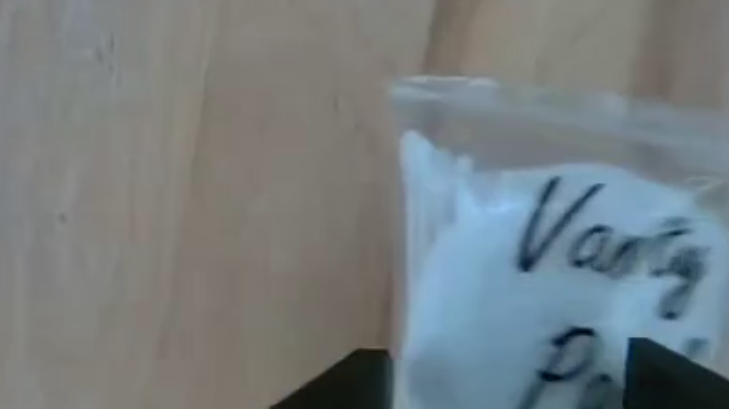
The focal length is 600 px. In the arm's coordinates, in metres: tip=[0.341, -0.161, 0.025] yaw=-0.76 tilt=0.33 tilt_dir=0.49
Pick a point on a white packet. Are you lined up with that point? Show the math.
White packet: at (595, 360)
Spot straight below the gripper: (486, 338)
Offset right in the image: about 0.023 m
Offset up in the image: about -0.005 m
Image right, in the arm's axes = (cos(yaw), sin(yaw)) = (cos(-0.76), sin(-0.76)) = (0.725, -0.689)
Image up, in the arm's axes = (-sin(yaw), cos(yaw)) = (0.689, 0.725)
Move = offset right * image right + offset up * image up = 0.023 * (0.725, -0.689) + (-0.005) * (0.689, 0.725) = (0.013, -0.019) m
New position = tip + move = (0.341, -0.161) + (0.013, -0.019) = (0.354, -0.180) m
Distance to move = sqrt(0.013^2 + (-0.019)^2) = 0.023 m
Lined up (within 0.02 m)? 0.023 >= 0.02, so no
